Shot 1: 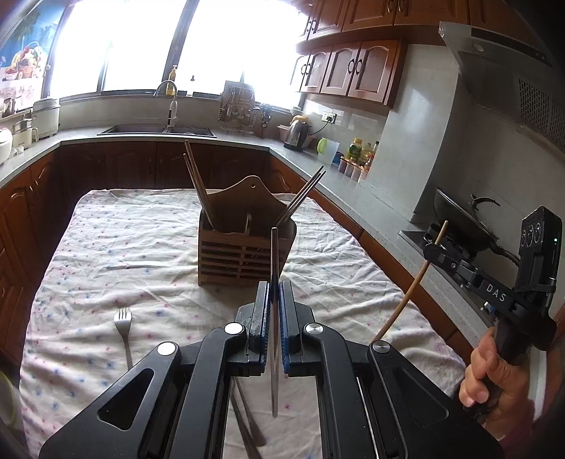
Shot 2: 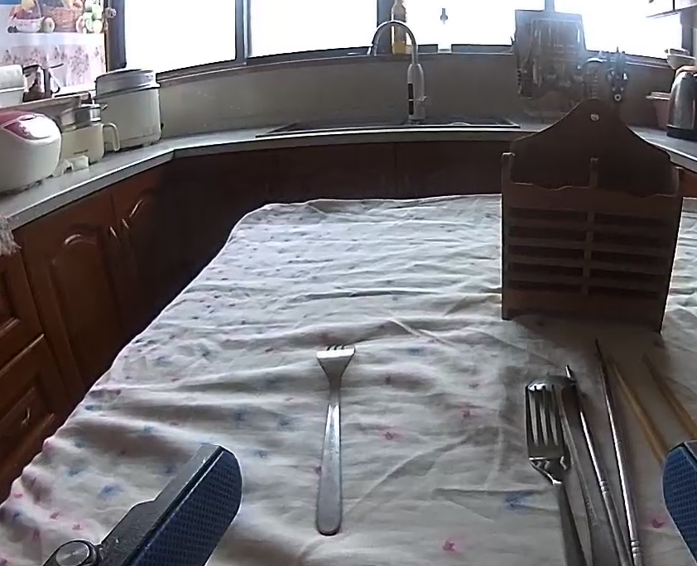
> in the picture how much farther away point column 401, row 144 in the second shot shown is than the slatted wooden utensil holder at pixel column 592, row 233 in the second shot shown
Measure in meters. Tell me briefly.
About 1.060 metres.
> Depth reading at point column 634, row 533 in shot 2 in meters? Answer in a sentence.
The camera is 0.194 metres from point column 634, row 533 in shot 2.
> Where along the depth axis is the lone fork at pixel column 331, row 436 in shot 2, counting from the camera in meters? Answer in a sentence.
I'd say 0.298 metres.
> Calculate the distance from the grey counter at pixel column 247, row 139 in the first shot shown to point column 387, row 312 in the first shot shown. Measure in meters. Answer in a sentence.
I'd say 1.373 metres.
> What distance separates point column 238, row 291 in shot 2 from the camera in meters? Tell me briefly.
0.522 metres.
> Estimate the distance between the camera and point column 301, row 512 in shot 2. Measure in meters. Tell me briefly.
About 0.242 metres from the camera.
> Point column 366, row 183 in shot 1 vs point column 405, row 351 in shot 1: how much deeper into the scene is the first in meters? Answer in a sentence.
It's 0.728 metres deeper.
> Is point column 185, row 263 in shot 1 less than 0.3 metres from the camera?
no
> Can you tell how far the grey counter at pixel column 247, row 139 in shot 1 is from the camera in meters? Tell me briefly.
Close to 1.425 metres.
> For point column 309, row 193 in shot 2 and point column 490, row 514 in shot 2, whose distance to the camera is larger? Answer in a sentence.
Point column 309, row 193 in shot 2 is further away.
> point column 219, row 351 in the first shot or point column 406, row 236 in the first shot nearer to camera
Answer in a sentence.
Point column 219, row 351 in the first shot sits closer.
